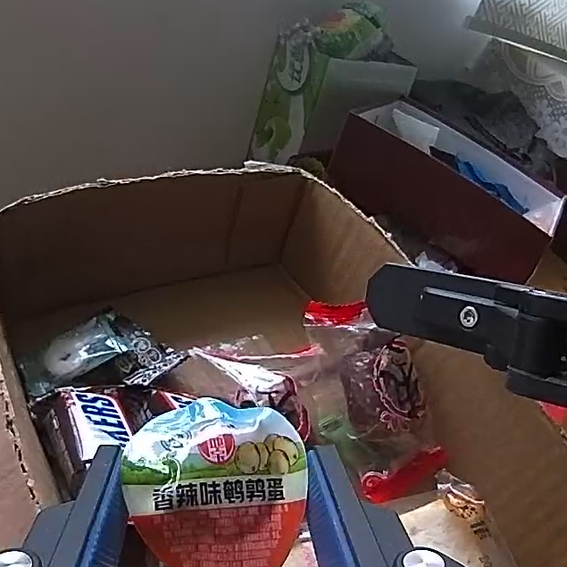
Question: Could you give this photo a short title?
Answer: Gripper picking from a snack box

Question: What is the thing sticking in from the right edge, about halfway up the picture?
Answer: A black bracket with a screw

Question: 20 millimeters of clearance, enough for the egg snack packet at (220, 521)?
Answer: no

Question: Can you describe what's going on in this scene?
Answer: A gripper with two dark and blue fingers is holding a colourful packet above an open cardboard box. Inside the box are several other wrapped snacks, some in clear plastic with red edges. Behind it, more boxes and assorted items are piled near a plain wall.

